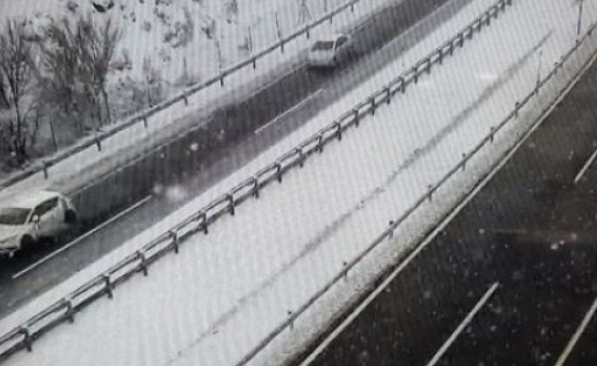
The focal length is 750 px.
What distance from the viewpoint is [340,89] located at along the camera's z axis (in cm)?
3495

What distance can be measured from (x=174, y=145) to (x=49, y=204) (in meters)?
7.43

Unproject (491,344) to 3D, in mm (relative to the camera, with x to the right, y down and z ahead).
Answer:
(4324, 3628, 17000)

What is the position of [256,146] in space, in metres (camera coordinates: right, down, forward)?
(-1.64, -1.42, 29.50)

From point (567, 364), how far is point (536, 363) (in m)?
0.61

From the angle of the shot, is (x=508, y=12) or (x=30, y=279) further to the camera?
(x=508, y=12)

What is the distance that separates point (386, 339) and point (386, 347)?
310mm

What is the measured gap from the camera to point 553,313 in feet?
59.2

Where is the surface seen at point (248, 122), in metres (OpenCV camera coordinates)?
(-2.14, -2.55, 31.99)

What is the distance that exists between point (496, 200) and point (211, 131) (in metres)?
12.7

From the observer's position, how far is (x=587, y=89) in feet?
104

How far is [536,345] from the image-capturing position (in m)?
16.9

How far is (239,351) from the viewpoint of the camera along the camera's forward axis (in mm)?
17818

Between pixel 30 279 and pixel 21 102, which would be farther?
pixel 21 102

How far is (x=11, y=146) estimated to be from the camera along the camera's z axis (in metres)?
30.9

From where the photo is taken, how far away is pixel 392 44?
133 ft

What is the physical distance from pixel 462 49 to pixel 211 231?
20.2 metres

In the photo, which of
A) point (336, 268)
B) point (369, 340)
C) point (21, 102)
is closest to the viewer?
point (369, 340)

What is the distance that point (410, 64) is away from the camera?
37.1 m

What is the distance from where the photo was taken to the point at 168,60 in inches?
1573

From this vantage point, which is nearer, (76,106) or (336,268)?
(336,268)

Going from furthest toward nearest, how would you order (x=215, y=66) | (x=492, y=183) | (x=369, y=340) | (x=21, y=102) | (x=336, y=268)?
(x=215, y=66), (x=21, y=102), (x=492, y=183), (x=336, y=268), (x=369, y=340)

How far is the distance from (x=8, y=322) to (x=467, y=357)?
463 inches
